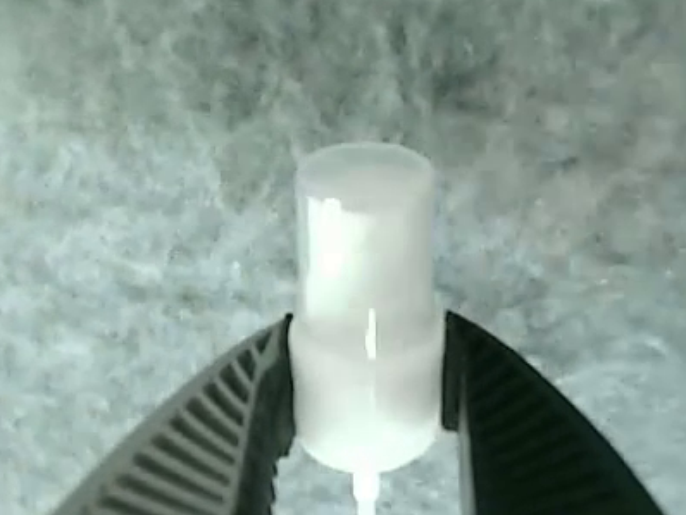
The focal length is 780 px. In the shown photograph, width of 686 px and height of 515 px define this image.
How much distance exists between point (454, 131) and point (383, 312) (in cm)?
4.3

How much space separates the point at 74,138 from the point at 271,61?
1.51 inches

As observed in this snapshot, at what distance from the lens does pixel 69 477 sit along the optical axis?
0.18m

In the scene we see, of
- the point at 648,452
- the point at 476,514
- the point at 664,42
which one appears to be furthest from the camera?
the point at 648,452

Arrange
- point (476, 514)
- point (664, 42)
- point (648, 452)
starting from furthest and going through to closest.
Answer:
point (648, 452) → point (664, 42) → point (476, 514)

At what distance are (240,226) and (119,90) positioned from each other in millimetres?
32

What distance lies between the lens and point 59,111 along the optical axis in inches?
5.56

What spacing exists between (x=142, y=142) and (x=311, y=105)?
3.1 cm

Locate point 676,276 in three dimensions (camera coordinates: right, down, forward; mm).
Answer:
(67, 4, 153)

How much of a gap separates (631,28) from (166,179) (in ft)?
0.29

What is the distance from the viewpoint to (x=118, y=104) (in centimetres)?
14.0

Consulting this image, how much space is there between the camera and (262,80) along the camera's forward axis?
13.8cm

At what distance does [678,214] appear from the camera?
0.14 metres

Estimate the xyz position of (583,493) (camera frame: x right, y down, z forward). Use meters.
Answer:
(0.028, 0.028, 0.090)

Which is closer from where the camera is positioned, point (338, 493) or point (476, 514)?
point (476, 514)

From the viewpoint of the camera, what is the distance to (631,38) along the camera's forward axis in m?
0.13

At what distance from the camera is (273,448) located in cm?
11.0

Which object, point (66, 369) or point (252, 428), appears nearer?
point (252, 428)

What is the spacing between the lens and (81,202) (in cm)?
14.9

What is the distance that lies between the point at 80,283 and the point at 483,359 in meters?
0.08

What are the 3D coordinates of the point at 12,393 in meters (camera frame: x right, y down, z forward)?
(-0.069, 0.029, 0.169)

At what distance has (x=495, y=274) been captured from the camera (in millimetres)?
154
